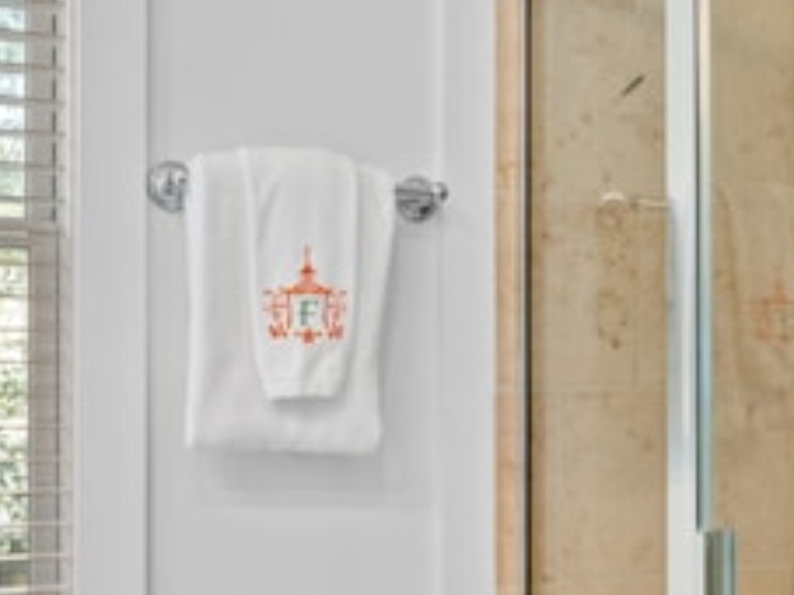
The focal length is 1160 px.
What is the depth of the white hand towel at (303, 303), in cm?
147.8
